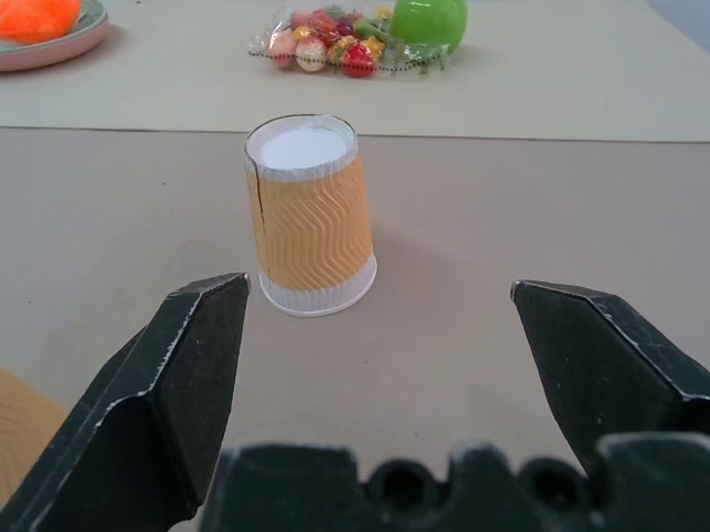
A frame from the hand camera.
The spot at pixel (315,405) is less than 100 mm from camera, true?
Nope.

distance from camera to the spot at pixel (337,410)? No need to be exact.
196 mm.

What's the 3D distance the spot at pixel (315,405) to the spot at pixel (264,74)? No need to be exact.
404 mm.

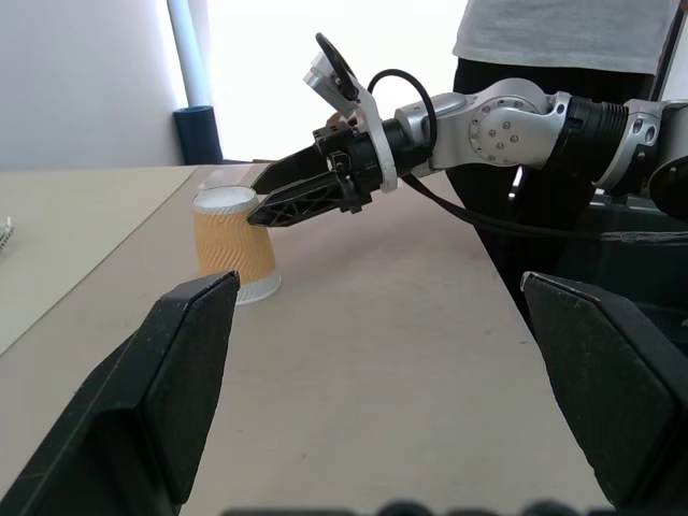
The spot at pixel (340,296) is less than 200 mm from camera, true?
Nope.

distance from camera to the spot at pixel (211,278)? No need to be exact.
91 mm.

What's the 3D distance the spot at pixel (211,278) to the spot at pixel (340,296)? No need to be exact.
266 mm.

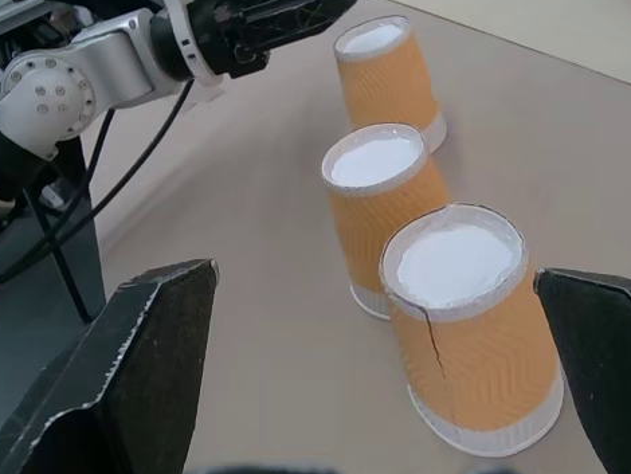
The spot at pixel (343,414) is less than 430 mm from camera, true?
Yep.

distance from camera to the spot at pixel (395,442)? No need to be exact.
231 mm.

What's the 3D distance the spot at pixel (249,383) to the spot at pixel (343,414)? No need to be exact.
59 mm.

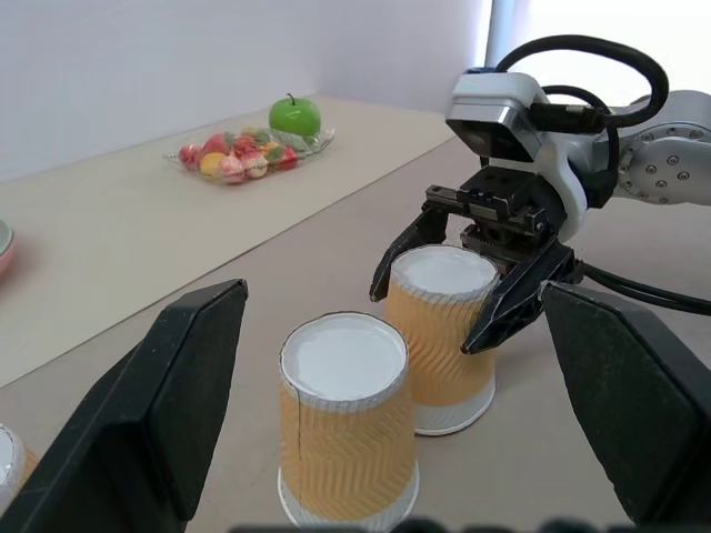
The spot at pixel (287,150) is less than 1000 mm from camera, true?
Yep.

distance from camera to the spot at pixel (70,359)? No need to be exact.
295 mm.

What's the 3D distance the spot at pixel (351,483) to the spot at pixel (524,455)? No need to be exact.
100 mm.

